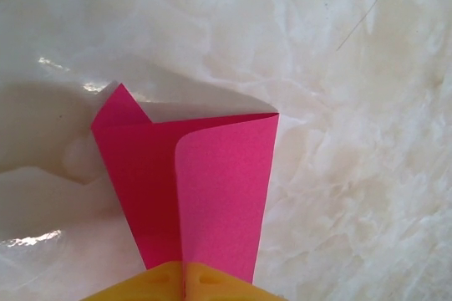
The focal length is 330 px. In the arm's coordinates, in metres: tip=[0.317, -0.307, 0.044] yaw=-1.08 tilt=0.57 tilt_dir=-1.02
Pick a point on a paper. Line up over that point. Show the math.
Paper: pixel (190, 178)
Spot straight below the gripper: (153, 242)
Error right in the image ≈ 0.017 m
Error up in the image ≈ 0.017 m
Image right, in the arm's axes = (cos(yaw), sin(yaw)) = (cos(-1.08), sin(-1.08)) = (0.471, -0.882)
Image up, in the arm's axes = (-sin(yaw), cos(yaw)) = (0.882, 0.471)
Move = error right × image right + error up × image up = 0.017 × (0.471, -0.882) + 0.017 × (0.882, 0.471) = (0.023, -0.007) m
New position = tip + move = (0.317, -0.307) + (0.023, -0.007) = (0.340, -0.314) m
Length of the move = √(0.023² + (-0.007)²) = 0.024 m
Lined up before the move (within 0.02 m)? 0.024 ≥ 0.02, so no
